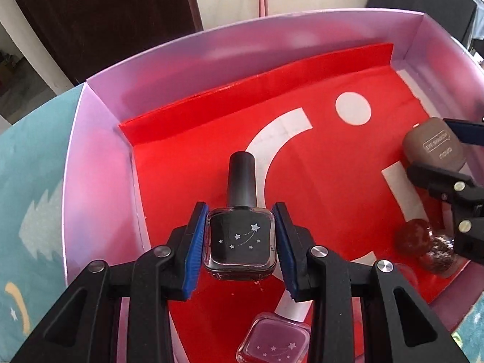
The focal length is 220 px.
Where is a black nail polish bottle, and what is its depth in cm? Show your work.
Position in the image: (241, 232)
Endpoints: (209, 215), (273, 216)
Apparent size = sqrt((273 - 209)^2 + (216 - 215)^2) = 64 px
True size: about 3.2 cm
Distance = focal length * true size / apparent size = 220 * 3.2 / 64 = 11.0 cm
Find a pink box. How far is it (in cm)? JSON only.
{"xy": [104, 145], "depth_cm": 12.8}
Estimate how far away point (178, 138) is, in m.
0.165
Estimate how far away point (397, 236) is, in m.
0.112
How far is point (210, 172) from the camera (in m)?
0.152
